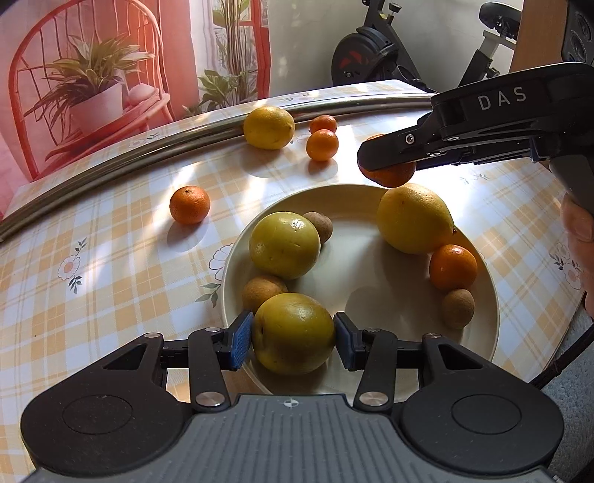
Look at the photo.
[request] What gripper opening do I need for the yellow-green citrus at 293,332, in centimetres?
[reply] 4 centimeters
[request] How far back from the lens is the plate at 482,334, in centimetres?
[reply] 15 centimeters
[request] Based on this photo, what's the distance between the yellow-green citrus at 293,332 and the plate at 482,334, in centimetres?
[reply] 14 centimeters
